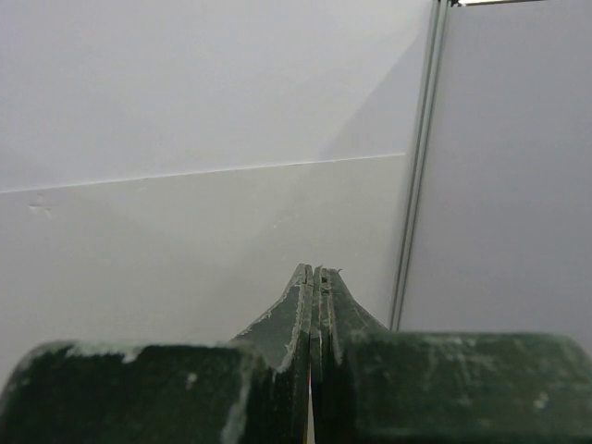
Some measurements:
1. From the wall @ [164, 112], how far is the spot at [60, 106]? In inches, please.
5
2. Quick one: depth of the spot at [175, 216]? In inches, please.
26
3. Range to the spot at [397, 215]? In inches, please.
42
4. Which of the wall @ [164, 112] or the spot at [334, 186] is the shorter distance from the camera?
wall @ [164, 112]
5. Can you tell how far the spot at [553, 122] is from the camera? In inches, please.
31
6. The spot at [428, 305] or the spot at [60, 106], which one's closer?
spot at [60, 106]
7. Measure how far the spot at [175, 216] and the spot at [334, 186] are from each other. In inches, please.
14
